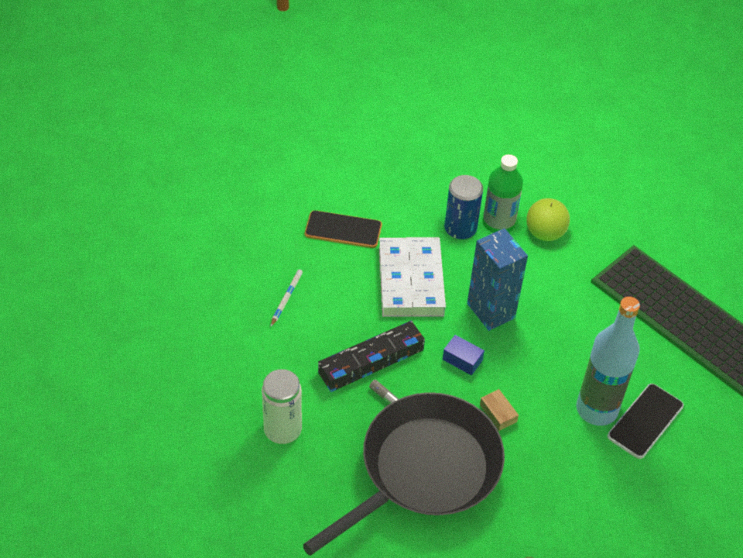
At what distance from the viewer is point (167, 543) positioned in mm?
2059

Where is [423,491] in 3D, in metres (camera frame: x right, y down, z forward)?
(0.088, 0.359, 2.132)

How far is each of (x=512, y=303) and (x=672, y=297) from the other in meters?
0.32

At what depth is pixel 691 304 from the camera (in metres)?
2.39

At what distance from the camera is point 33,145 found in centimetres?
261.5

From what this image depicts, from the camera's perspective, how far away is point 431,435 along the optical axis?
86.68 inches

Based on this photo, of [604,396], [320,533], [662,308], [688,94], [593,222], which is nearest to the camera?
[320,533]

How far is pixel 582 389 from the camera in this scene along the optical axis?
7.234ft

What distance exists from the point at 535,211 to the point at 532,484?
0.57 m

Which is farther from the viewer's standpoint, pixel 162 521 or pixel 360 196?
pixel 360 196

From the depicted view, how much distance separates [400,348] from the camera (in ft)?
7.47

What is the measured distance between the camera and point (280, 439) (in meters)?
2.17

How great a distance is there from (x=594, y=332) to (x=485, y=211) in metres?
0.33

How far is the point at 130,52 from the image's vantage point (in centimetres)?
280.6

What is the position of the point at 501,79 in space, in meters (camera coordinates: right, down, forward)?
(0.287, -0.441, 2.793)

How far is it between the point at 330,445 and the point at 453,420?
0.22 meters

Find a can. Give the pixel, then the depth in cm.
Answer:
[463, 207], 241.7 cm

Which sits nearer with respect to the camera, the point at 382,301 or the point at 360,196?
the point at 382,301

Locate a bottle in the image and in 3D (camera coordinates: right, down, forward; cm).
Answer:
(610, 367), at (39.7, 14.7, 209.8)
